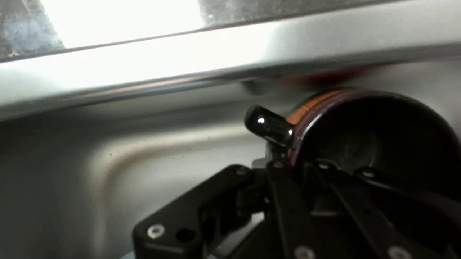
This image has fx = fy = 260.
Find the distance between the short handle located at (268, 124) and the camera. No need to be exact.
~6 inches
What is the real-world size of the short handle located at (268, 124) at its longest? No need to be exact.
~1 inch
